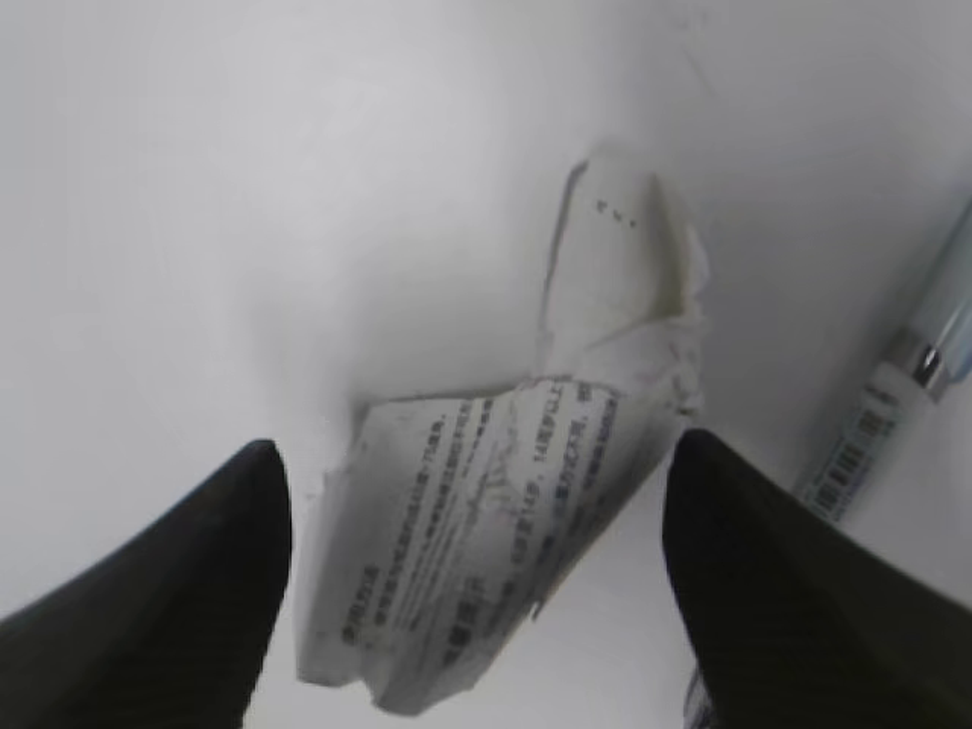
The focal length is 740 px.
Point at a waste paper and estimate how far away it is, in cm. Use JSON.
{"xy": [509, 509], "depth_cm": 10.7}
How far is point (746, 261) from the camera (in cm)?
13.0
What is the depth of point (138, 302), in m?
0.135
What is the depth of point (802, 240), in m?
0.129
